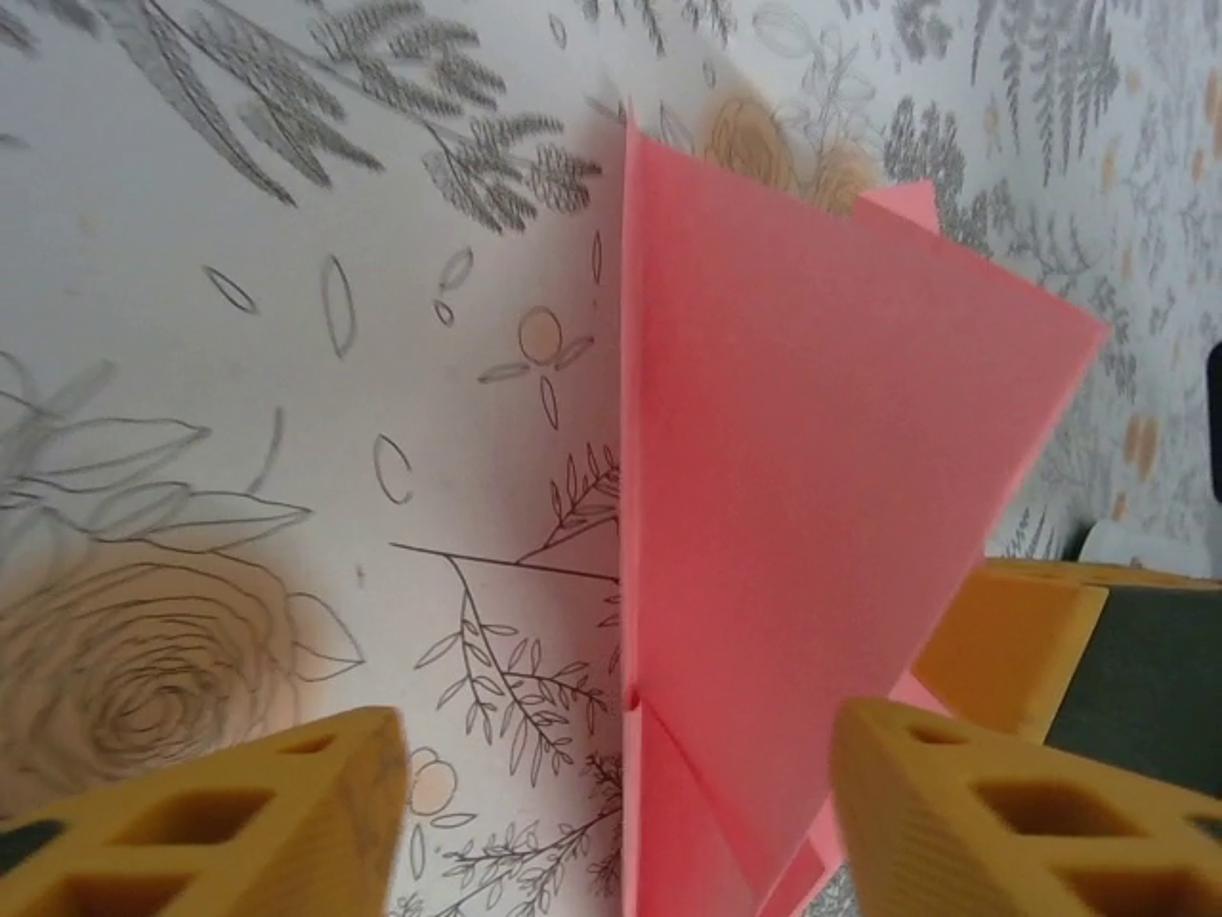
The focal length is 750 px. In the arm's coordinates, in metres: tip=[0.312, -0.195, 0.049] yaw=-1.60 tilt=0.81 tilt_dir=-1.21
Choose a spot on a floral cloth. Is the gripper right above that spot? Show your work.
Floral cloth: at (312, 230)
Going straight down, the gripper lands at: (446, 647)
Offset right in the image ≈ -0.017 m
Offset up in the image ≈ 0.065 m
Image right, in the arm's axes = (cos(yaw), sin(yaw)) = (cos(-1.60), sin(-1.60)) = (-0.029, -1.000)
Image up, in the arm's axes = (-sin(yaw), cos(yaw)) = (1.000, -0.029)
Move = offset right × image right + offset up × image up = -0.017 × (-0.029, -1.000) + 0.065 × (1.000, -0.029) = (0.065, 0.015) m
New position = tip + move = (0.312, -0.195) + (0.065, 0.015) = (0.377, -0.180) m
Length of the move = √(0.065² + 0.015²) = 0.067 m
Lined up (within 0.02 m)? 0.067 ≥ 0.02, so no
